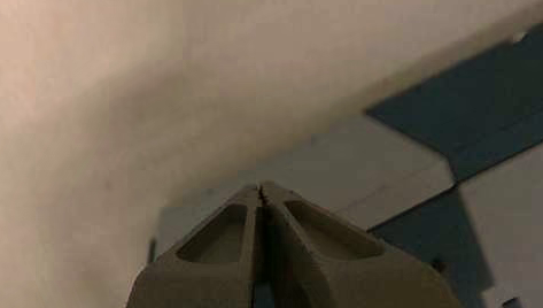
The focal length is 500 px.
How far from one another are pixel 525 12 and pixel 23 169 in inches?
9.61

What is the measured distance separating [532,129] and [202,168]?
5.31 inches

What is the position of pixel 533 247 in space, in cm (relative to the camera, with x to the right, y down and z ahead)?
(8.4, 3.0, 17.0)

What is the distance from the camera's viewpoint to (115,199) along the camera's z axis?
23.0 centimetres

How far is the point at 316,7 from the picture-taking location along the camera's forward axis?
22.1 cm

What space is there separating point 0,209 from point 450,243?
19.0 cm

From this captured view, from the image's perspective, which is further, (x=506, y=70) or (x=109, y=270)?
(x=109, y=270)

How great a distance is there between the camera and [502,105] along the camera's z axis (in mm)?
175

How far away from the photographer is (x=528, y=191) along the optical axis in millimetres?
164

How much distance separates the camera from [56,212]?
0.23 m

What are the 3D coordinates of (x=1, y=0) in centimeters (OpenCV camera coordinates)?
(-11.4, -6.5, 19.6)

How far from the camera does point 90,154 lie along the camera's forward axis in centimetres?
22.2

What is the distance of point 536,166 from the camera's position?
0.532 feet

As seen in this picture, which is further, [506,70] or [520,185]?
[506,70]

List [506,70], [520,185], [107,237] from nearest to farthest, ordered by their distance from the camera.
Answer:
[520,185], [506,70], [107,237]

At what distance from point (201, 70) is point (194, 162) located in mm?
43

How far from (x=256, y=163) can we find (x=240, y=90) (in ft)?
0.12

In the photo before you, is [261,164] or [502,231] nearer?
[502,231]

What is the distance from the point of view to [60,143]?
0.22 m

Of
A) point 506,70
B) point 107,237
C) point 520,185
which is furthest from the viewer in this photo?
point 107,237

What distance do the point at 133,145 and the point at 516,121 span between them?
0.15m

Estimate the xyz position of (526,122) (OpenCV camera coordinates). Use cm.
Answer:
(7.7, -1.0, 15.8)

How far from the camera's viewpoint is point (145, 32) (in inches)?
8.30
